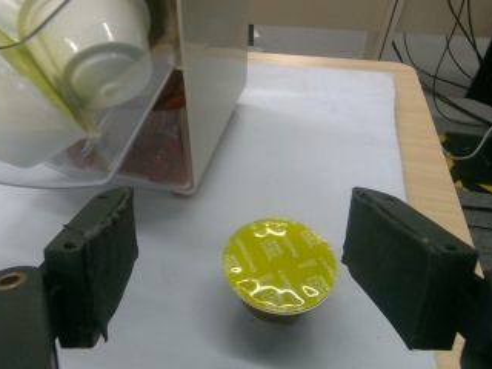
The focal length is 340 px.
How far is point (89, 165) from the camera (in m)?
0.12
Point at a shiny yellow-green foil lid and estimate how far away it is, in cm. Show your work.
Pixel: (279, 266)
Endpoints: (223, 266), (335, 266)
Size in pixels = 335 - 223 = 112 px
Real size ~ 5.2 cm
Depth = focal length * real size / size in pixels = 340 * 5.2 / 112 = 15.8 cm
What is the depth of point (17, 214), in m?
0.24
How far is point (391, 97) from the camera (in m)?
0.34
